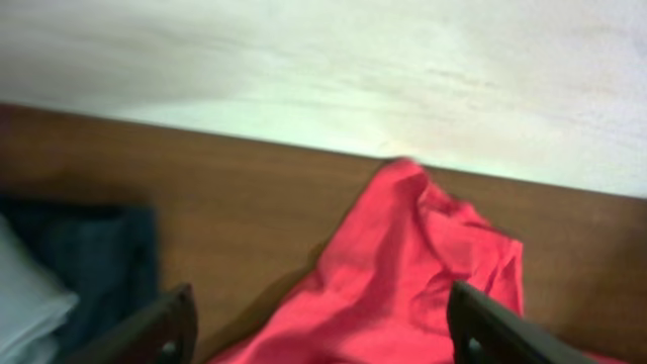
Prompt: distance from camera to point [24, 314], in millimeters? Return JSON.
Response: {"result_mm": 191}

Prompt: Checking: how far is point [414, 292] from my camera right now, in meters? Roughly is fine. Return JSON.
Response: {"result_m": 0.30}

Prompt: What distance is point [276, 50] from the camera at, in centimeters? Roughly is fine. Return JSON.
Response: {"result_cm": 21}

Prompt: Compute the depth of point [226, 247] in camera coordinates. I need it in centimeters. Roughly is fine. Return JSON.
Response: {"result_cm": 29}

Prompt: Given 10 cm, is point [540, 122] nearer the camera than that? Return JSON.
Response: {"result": false}

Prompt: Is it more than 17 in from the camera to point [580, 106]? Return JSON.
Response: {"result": false}

